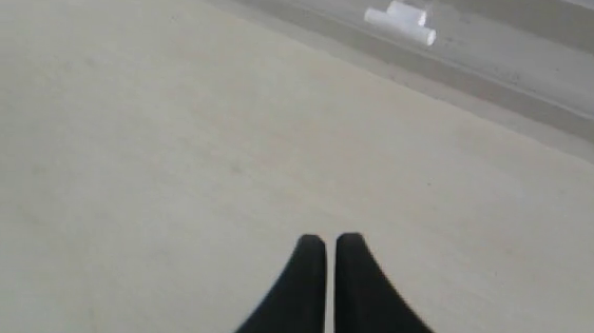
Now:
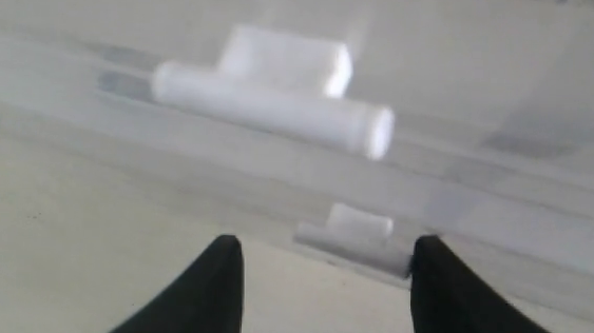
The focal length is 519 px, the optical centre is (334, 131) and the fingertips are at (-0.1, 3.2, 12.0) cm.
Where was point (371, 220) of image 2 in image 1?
[413, 11]
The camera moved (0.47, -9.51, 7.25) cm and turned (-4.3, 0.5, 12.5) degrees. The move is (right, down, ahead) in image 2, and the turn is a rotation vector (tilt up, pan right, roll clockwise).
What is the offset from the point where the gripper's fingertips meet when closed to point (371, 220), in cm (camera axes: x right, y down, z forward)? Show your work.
Same point in image 1: (413, 11)
Lens distortion: small
With the camera's turn undone = (413, 11) rotated by (4.3, -0.5, -12.5) degrees = (377, -45)
Disparity in y = -45 - 220 = -265 px
Pixels from centre = -45 - 131 = -176 px
Depth = (focal length * move down - pixels from centre * move ahead) / disparity = (519 * (-9.51) - (-176) * 7.25) / (-265) = (-4935.69 - (-1276)) / (-265) = -3659.69 / (-265) = 13.8 cm
Right of the camera = (x - centre x) * depth / focal length = (371 - 334) * 13.8 / 519 = 1.0 cm
Down from the camera = (y - centre y) * depth / focal length = (220 - 131) * 13.8 / 519 = 2.4 cm
From the fingertips = (right, down, depth) - fingertips = (1.0, 2.4, 13.8) - (-0.1, 3.2, 12.0) = (1.1, -0.8, 1.8) cm
Would closing now pinch that exact spot? no
